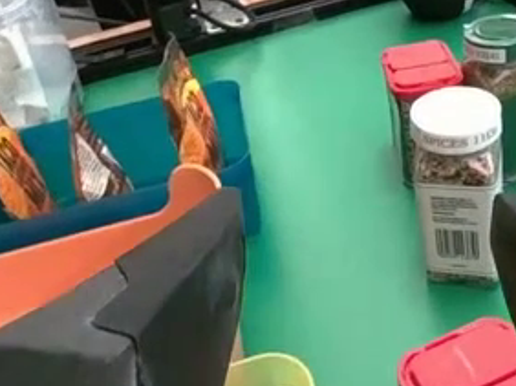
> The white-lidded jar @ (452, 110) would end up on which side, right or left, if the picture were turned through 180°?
Left
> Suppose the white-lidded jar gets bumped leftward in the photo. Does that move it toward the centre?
Yes
